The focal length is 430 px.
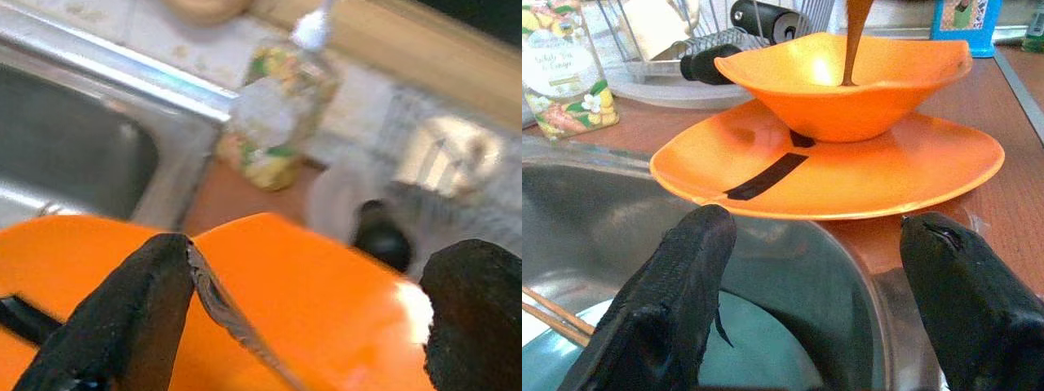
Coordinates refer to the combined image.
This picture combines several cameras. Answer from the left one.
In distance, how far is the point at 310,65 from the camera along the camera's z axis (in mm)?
368

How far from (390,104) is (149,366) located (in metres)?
0.479

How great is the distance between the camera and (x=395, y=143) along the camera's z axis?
0.510 metres

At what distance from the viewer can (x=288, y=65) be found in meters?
0.370

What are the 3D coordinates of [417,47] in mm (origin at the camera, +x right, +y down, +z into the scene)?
(180, -170, 487)

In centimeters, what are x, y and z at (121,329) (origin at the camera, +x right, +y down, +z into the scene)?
(-2.1, 2.0, 6.4)

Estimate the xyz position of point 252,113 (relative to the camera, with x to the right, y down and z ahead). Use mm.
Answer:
(-8, -75, 398)

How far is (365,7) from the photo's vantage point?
0.489 meters

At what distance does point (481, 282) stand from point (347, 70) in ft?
1.462

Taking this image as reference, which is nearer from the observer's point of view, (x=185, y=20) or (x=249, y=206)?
(x=249, y=206)

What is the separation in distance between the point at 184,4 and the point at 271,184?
21.9 cm

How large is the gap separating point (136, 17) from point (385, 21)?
0.930 ft

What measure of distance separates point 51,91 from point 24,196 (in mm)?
117

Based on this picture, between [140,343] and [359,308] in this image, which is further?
[359,308]

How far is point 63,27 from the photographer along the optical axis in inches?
19.67

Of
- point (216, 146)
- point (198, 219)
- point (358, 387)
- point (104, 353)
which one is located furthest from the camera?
point (216, 146)

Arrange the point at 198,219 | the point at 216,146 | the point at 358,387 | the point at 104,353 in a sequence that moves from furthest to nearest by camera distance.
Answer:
the point at 216,146, the point at 198,219, the point at 358,387, the point at 104,353

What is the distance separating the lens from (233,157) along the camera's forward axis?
0.420 metres

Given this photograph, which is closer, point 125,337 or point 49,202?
point 125,337

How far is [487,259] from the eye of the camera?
8.2cm

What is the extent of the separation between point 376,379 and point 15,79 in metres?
0.435

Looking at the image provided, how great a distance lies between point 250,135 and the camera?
0.404m

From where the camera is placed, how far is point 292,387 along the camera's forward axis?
0.713 ft
